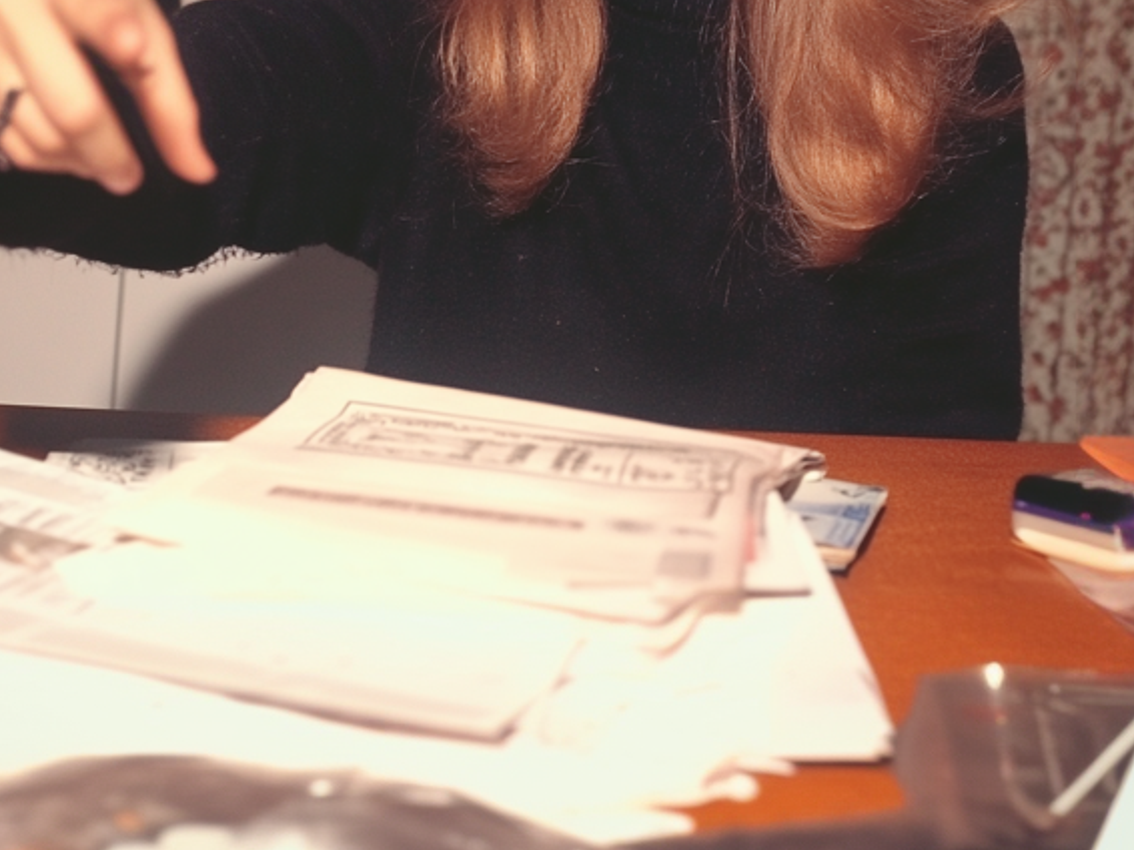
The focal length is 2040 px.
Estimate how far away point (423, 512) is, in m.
0.741
